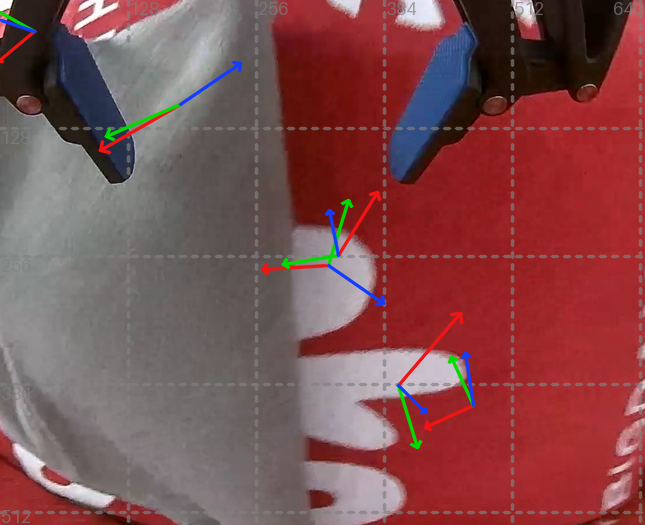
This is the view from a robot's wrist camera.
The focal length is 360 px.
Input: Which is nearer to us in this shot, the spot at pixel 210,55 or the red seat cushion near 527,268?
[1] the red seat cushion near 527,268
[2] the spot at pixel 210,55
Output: 2
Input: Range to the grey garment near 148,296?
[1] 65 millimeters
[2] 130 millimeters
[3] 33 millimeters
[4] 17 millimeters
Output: 2
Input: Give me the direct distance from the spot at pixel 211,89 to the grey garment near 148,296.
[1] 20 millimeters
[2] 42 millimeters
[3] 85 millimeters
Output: 3
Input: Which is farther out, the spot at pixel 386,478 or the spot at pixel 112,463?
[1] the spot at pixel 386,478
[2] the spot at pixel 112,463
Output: 1
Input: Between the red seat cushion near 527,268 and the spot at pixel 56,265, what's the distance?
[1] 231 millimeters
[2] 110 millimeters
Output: 1
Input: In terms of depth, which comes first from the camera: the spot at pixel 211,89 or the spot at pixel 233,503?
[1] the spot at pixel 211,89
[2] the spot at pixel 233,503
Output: 1
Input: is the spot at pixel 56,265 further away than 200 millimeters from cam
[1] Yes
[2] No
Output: 2
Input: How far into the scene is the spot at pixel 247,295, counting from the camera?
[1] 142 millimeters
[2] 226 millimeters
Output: 1
